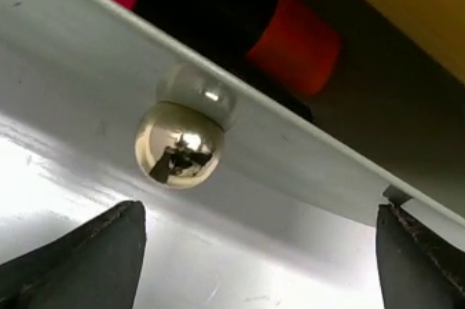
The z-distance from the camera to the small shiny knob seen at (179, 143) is 0.13 metres.
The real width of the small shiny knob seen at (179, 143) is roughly 0.02 metres.
